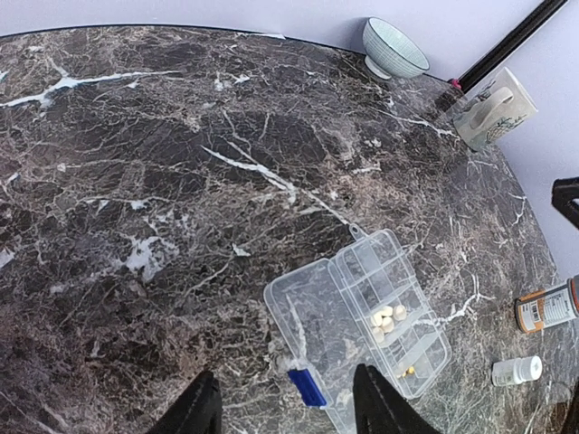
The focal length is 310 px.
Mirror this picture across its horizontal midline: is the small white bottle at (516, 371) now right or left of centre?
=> right
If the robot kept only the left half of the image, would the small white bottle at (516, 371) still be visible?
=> no
